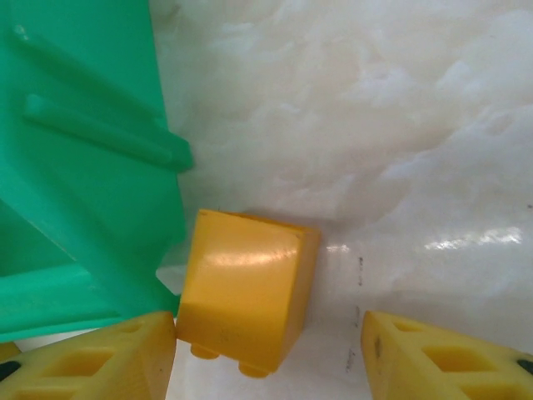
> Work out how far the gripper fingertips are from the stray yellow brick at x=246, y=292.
Around 14 millimeters to the stray yellow brick at x=246, y=292.
